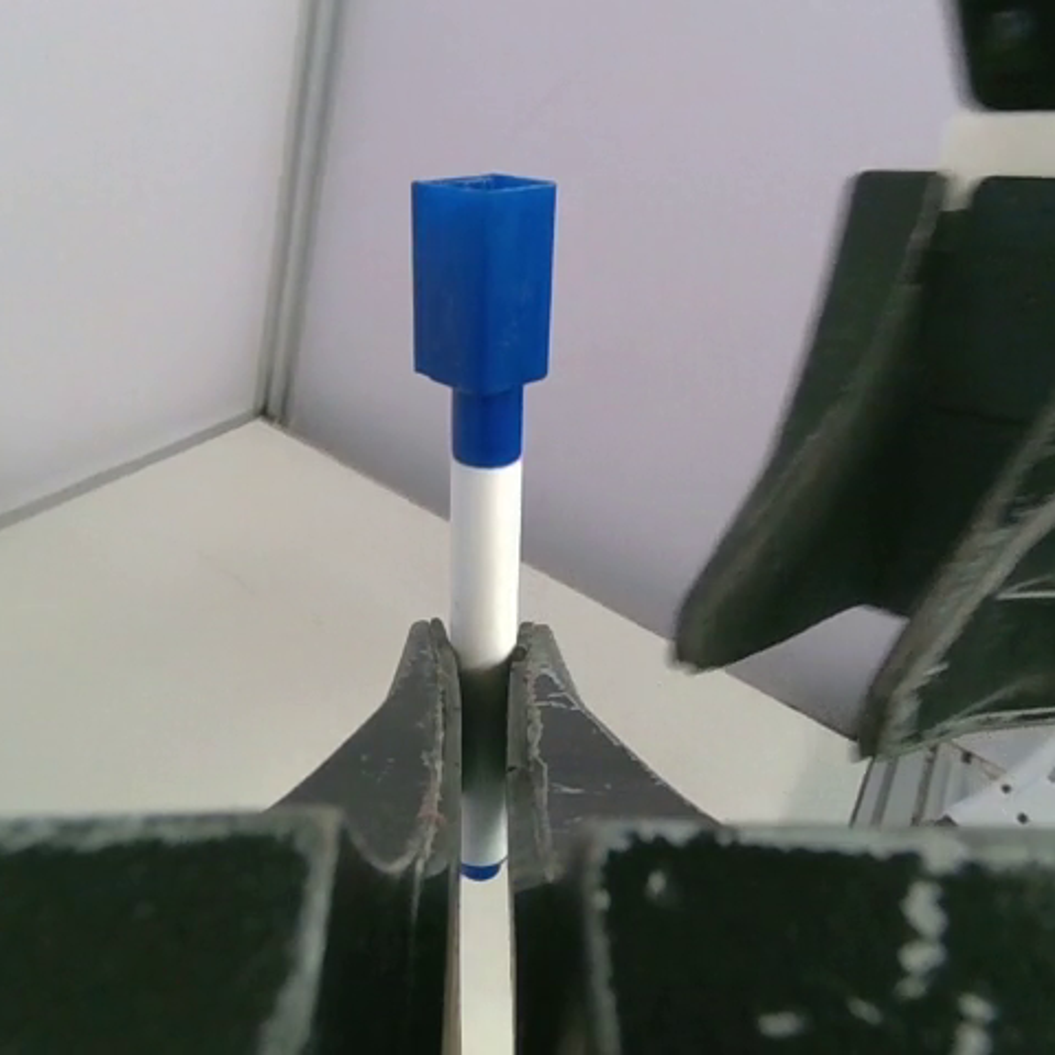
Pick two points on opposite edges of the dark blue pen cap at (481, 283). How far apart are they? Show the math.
Physical size: about 1.5 cm
Edge pixels: (414, 283), (550, 283)
Size in the image = 550 - 414 = 136 px
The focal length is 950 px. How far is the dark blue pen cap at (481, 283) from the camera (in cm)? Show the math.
Depth = focal length * physical size / size in the image = 950 * 1.5 / 136 = 10.5 cm
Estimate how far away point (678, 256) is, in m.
0.808
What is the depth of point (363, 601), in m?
0.829
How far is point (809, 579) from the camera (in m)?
0.191
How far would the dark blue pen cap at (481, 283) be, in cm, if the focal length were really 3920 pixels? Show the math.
Depth = focal length * physical size / size in the image = 3920 * 1.5 / 136 = 43.2 cm
